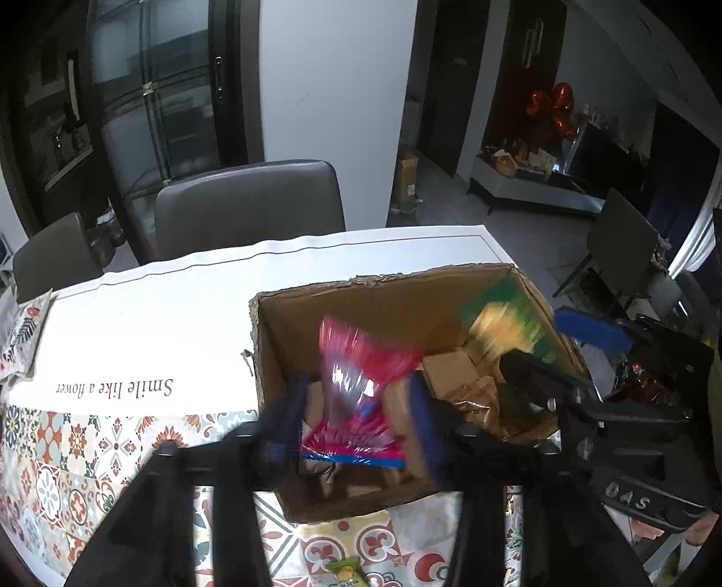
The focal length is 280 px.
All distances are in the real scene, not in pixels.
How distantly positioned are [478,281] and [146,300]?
475 mm

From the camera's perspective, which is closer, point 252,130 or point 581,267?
point 252,130

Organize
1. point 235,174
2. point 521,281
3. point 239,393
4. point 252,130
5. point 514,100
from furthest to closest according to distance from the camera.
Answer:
point 514,100, point 252,130, point 235,174, point 239,393, point 521,281

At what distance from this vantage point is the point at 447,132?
2344mm

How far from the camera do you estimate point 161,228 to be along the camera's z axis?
1.379 feet

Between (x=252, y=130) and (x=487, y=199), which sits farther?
(x=487, y=199)

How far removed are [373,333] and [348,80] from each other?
1077mm

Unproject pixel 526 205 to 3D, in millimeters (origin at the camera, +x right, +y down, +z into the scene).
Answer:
(1609, -968, 2169)

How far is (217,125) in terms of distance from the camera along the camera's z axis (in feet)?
2.891

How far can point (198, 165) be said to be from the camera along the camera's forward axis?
1.013 metres

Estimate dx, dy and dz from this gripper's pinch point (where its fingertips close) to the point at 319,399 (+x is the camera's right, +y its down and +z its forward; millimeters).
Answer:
(-41, 63, 151)

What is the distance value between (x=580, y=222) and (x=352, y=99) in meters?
2.982

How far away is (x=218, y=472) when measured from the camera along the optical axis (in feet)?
0.205

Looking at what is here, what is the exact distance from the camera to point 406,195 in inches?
53.33

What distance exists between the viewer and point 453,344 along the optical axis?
325 millimetres

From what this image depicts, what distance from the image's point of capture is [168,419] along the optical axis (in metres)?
0.254

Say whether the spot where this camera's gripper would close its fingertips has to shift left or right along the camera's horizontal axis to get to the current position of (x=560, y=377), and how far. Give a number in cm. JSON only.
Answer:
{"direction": "right", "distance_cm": 8.8}

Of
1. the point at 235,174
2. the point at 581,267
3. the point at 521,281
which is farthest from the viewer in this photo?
the point at 581,267

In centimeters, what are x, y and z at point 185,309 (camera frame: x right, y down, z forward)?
(-25.8, 0.3, 35.9)

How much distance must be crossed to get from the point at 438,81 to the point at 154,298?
3230 mm

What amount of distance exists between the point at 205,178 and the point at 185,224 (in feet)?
0.309

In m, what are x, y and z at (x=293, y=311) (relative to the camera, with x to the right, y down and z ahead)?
(-0.047, 0.003, 0.200)

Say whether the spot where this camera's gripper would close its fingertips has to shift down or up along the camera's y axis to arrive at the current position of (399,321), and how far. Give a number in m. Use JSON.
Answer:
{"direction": "up", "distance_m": 0.022}

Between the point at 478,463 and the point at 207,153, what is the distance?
1.384 m

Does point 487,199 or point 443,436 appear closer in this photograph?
point 443,436

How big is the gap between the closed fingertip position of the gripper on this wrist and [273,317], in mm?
96

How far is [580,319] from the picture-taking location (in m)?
0.125
